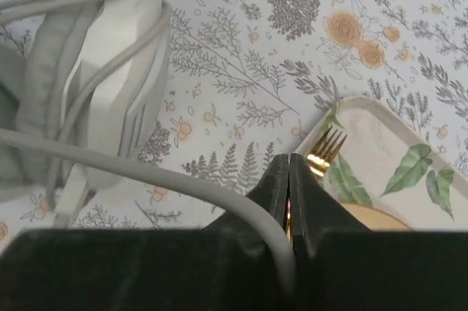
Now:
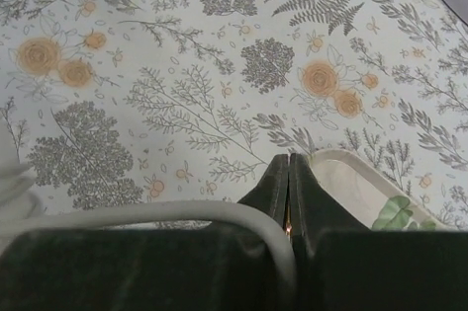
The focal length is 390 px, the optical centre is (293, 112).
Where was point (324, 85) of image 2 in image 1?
[348, 35]
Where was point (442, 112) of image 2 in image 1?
[458, 67]
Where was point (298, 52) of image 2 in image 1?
[323, 2]
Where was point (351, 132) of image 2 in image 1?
[374, 83]
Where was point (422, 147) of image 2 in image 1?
[440, 100]
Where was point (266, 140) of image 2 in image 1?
[293, 87]
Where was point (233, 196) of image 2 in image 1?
[261, 142]
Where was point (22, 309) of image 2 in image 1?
on the gripper
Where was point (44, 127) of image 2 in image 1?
hidden
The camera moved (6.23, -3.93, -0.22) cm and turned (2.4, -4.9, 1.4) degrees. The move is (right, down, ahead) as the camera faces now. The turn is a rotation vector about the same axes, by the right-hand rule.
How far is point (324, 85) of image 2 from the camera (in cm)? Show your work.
Match in image 1: (348, 35)
Lens distortion: small
Without the rotation = (348, 35) rotated by (-2.4, 4.9, -1.4) degrees = (380, 49)
Disparity in x = 380 - 324 = 56 px
Pixels from centre = 380 - 293 = 87 px
Depth = (focal length * move right - pixels from centre * move ahead) / disparity = (390 * 6.23 - 87 * (-0.22)) / 56 = (2429.7 - (-19.14)) / 56 = 2448.84 / 56 = 43.7 cm
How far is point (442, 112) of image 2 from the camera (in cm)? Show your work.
Match in image 1: (458, 67)
Lens distortion: small
Without the rotation = (458, 67) rotated by (-2.4, 4.9, -1.4) degrees = (497, 77)
Disparity in x = 497 - 442 = 55 px
Pixels from centre = 497 - 293 = 204 px
Depth = (focal length * move right - pixels from centre * move ahead) / disparity = (390 * 6.23 - 204 * (-0.22)) / 55 = (2429.7 - (-44.88)) / 55 = 2474.58 / 55 = 45.0 cm
